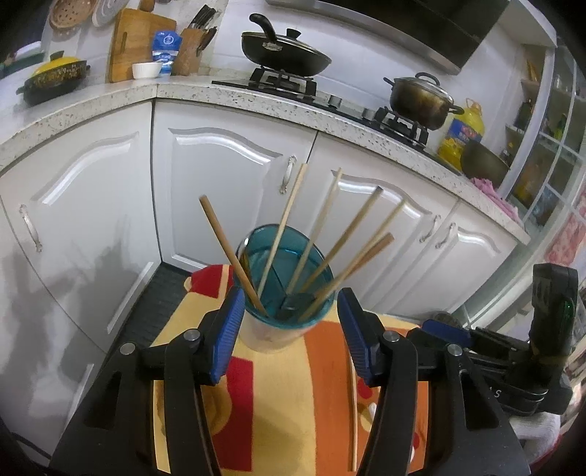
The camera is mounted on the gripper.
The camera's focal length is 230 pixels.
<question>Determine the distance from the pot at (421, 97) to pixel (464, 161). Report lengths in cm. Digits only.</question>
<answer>34.3</answer>
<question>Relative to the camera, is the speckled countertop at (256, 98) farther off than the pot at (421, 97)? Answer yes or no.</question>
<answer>No</answer>
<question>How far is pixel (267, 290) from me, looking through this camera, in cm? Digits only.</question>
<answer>28.6</answer>
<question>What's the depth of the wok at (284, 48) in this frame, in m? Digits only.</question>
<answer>0.466</answer>
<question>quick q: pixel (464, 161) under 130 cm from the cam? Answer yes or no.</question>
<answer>Yes</answer>
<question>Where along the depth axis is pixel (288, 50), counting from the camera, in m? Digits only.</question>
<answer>0.477</answer>
